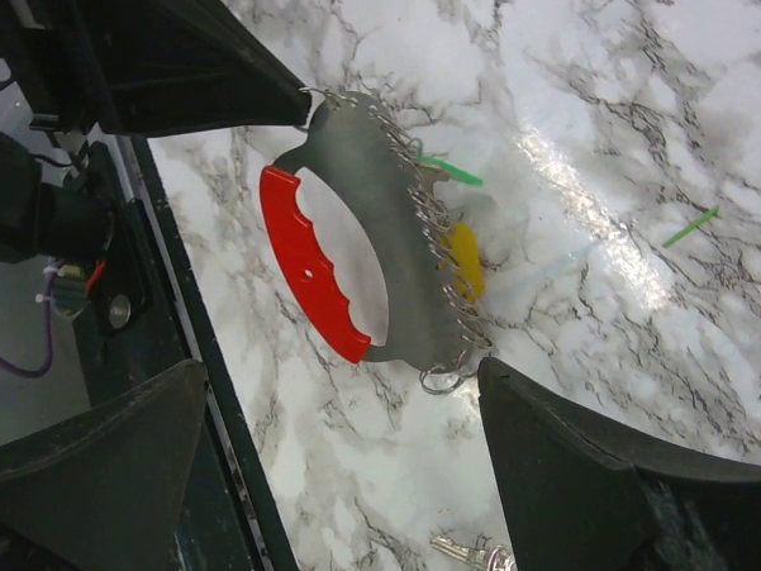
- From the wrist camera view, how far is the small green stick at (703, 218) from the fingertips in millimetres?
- Approximately 195 millimetres
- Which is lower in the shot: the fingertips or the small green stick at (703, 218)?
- The fingertips
